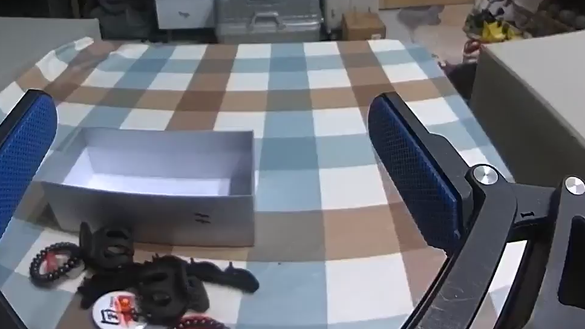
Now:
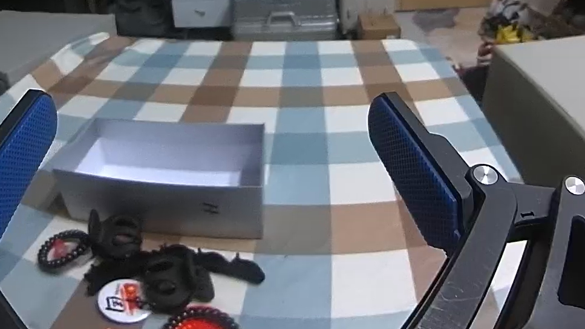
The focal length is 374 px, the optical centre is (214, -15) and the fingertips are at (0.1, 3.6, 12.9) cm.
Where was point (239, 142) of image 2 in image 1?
[228, 149]
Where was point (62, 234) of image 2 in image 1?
[53, 247]
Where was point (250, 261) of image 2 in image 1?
[244, 270]
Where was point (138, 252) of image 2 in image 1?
[131, 263]
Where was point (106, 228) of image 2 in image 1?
[97, 240]
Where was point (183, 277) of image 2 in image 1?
[177, 288]
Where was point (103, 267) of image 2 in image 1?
[96, 279]
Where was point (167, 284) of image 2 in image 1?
[162, 295]
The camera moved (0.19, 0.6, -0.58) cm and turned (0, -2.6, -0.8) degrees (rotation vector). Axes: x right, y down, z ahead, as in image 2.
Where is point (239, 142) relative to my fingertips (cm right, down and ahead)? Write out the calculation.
Match in image 1: (228, 149)
Lens distortion: small
Corrected for the turn = (228, 149) rotated by (0, 2.6, 0.8) degrees = (243, 150)
Shift in y = 150 - 142 = 8 px, too small to triangulate
Depth by eye ~ 34.6 cm
Right of the camera ~ 2.5 cm
Down from the camera ~ 15.5 cm
Offset = (right, down, depth) - fingertips = (2.5, 15.5, 34.6) - (0.1, 3.6, 12.9) = (2.4, 11.9, 21.7) cm
Would closing now pinch that exact spot? no
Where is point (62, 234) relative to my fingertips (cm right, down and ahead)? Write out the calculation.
Match in image 1: (53, 247)
Lens distortion: too large to triangulate
Depth by eye ~ 25.5 cm
Right of the camera ~ -13.5 cm
Down from the camera ~ 22.0 cm
Offset = (right, down, depth) - fingertips = (-13.5, 22.0, 25.5) - (0.1, 3.6, 12.9) = (-13.6, 18.4, 12.6) cm
Would closing now pinch that exact spot? no
